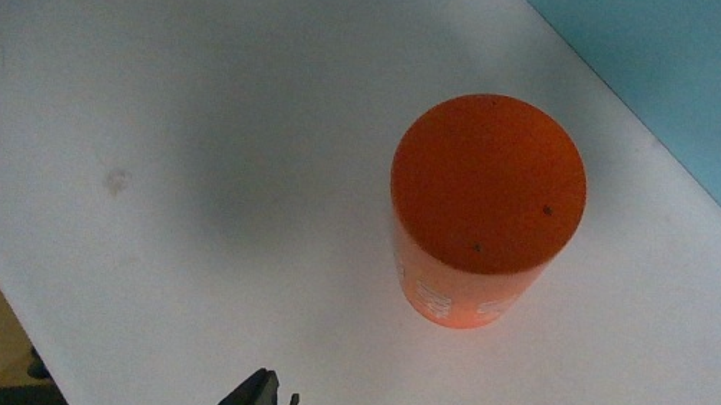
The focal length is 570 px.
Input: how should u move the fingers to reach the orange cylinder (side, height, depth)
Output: right by 0.3 cm / up by 1.7 cm / forward by 4.8 cm
